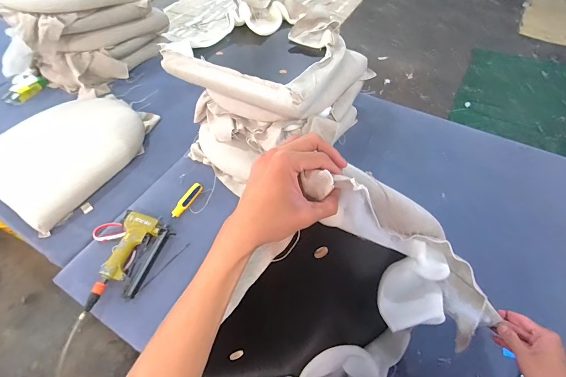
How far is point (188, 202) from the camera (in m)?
0.923
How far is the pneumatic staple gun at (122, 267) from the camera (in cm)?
80.4
